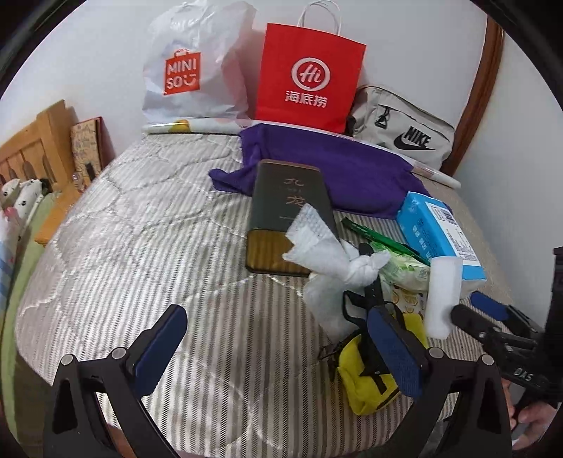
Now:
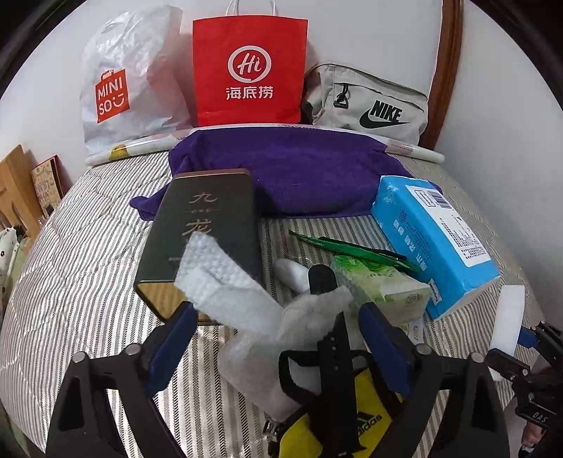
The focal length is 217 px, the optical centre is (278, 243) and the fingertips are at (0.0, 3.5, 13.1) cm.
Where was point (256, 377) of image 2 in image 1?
[325, 307]
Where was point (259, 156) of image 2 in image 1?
[315, 157]
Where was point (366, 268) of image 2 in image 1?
[393, 252]
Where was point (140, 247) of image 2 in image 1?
[216, 211]
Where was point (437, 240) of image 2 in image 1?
[443, 243]
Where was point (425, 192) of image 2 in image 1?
[439, 209]
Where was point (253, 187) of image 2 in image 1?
[325, 182]
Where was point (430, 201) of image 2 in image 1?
[441, 216]
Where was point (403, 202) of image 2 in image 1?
[422, 213]
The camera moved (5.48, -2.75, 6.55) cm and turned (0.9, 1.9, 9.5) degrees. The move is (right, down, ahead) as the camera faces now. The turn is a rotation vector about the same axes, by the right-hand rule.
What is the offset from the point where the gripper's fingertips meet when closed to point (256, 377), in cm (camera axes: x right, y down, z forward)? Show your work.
Same point in image 1: (325, 307)
Lens distortion: too large to triangulate
Depth by eye ≈ 10.4 cm
Right of the camera ≈ -1.2 cm
Down from the camera ≈ 7.4 cm
From the fingertips = (right, down, depth) − fingertips = (-1.2, 7.4, 10.4) − (0.0, 3.5, 13.1) = (-1.2, 3.9, -2.7) cm
Would closing now pinch that exact spot? no
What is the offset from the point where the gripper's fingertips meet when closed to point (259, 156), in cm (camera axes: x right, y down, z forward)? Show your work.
Same point in image 1: (315, 157)
Lens distortion: too large to triangulate
Depth by eye ≈ 32.9 cm
Right of the camera ≈ -3.0 cm
Down from the camera ≈ -14.0 cm
From the fingertips = (right, down, depth) − fingertips = (-3.0, -14.0, 32.9) − (0.0, 3.5, 13.1) = (-3.0, -17.5, 19.8) cm
Would closing now pinch that exact spot? no
